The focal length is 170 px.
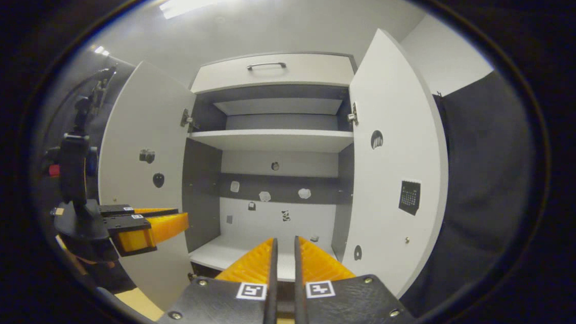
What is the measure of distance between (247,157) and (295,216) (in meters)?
0.358

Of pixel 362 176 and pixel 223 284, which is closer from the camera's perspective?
pixel 223 284

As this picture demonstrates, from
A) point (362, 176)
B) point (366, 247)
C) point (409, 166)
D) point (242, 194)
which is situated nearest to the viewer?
point (409, 166)

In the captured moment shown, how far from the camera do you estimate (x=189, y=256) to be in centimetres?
41.9

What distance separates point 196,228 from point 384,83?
0.742m

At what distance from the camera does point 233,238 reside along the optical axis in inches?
25.99

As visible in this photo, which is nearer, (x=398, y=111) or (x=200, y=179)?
(x=398, y=111)

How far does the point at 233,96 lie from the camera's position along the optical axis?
1.747 feet

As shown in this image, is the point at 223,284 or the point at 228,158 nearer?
the point at 223,284

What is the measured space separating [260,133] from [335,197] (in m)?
0.416

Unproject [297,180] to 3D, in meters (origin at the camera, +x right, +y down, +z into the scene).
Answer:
(0.039, 0.088, 0.669)

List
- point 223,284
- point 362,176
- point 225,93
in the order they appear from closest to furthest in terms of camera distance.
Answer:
point 223,284 → point 362,176 → point 225,93

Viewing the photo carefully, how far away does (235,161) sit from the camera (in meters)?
0.719

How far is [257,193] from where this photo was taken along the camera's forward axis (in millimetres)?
683

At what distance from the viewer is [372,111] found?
0.279 m

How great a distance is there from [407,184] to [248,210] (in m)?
0.641

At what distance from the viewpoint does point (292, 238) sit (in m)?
0.631

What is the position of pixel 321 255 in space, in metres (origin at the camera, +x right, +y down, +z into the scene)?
(0.025, 0.077, 0.099)

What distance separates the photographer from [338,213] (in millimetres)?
578

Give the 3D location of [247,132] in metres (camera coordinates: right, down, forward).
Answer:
(-0.118, -0.098, 0.461)

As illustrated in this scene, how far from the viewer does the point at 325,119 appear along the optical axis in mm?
701

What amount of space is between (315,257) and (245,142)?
1.694 feet

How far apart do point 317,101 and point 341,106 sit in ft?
0.302
